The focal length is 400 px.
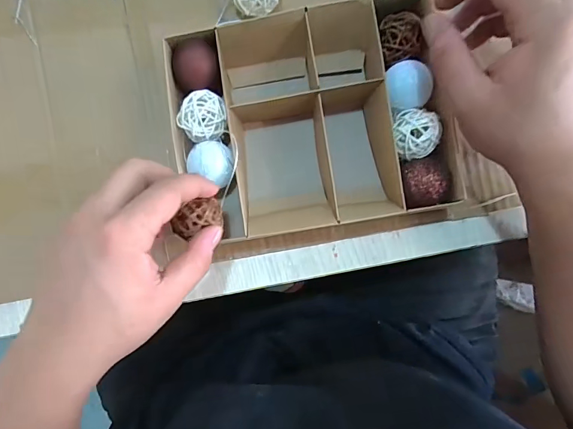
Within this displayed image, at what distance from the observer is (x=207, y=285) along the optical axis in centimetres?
33.9

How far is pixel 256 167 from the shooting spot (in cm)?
35.6

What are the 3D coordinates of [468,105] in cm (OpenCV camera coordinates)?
(11.4, -6.7, 27.6)

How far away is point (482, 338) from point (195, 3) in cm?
44.9

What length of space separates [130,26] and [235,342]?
30.9 cm

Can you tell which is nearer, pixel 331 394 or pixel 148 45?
pixel 331 394

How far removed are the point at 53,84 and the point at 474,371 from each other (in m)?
0.51

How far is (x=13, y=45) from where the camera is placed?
350 mm

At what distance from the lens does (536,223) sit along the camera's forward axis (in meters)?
0.31

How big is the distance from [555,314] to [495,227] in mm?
80

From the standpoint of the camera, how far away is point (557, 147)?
0.869 feet

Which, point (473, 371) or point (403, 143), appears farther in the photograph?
point (473, 371)

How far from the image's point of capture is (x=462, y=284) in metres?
0.45

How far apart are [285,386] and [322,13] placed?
289 millimetres

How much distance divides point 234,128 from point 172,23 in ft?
0.39

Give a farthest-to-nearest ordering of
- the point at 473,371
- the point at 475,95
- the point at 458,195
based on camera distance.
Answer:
the point at 473,371, the point at 458,195, the point at 475,95

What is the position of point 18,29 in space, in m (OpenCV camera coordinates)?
(-0.240, -0.164, 0.351)

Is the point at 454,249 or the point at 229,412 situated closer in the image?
the point at 229,412

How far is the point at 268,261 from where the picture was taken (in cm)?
34.1

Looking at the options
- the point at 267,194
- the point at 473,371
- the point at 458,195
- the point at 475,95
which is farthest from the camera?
the point at 473,371

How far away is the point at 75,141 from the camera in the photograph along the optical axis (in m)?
0.35

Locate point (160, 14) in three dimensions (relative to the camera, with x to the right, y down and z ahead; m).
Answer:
(-0.111, -0.170, 0.353)

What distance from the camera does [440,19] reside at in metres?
0.28
